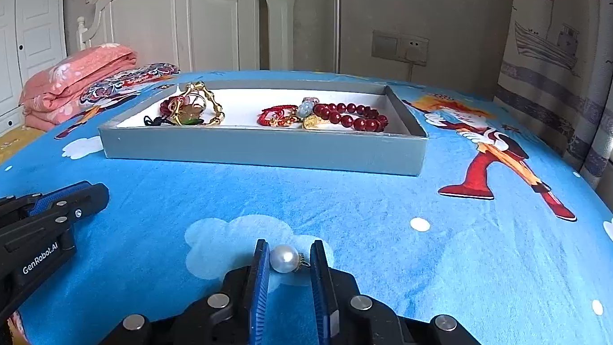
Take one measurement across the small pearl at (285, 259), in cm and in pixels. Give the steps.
True size ≈ 1.3 cm
Endpoints: (285, 245), (285, 273)
Size in pixels = 273 − 245 = 28 px
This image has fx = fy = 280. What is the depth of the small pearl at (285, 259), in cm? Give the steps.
Depth = focal length × true size ÷ size in pixels = 280 × 1.3 ÷ 28 = 13.0 cm
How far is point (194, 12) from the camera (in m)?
0.89
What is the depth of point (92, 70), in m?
0.91
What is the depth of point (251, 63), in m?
0.91
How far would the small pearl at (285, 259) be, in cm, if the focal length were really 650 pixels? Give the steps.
Depth = focal length × true size ÷ size in pixels = 650 × 1.3 ÷ 28 = 30.2 cm
